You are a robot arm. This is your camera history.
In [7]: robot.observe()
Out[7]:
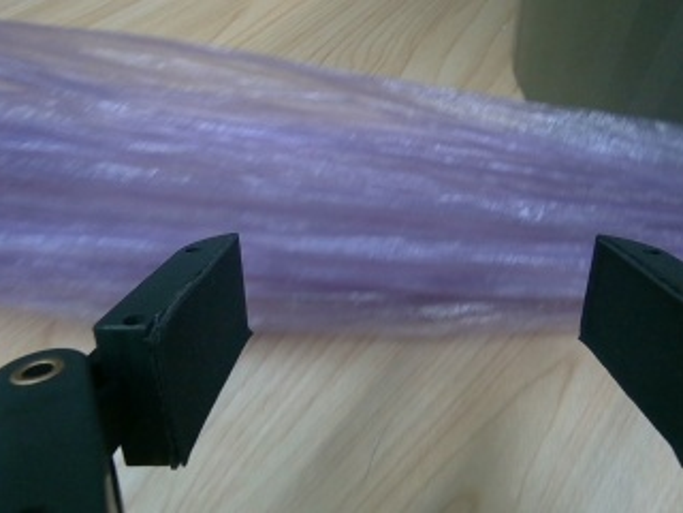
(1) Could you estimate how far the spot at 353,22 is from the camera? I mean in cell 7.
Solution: 24 cm, roughly.
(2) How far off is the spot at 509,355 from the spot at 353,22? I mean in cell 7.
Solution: Close to 19 cm.
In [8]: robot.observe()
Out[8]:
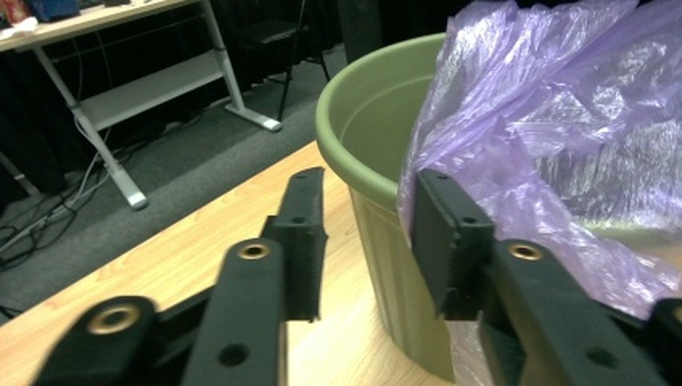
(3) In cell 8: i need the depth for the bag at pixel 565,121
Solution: I'd say 13 cm.
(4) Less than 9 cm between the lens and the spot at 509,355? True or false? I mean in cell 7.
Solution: false
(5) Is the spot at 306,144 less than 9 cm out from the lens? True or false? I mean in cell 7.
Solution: false
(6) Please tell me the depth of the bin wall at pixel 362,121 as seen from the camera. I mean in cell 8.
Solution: Around 26 cm.
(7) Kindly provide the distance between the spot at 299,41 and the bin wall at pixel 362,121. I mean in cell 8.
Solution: I get 211 cm.
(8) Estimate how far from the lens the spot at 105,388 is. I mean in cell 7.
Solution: Somewhere near 7 cm.
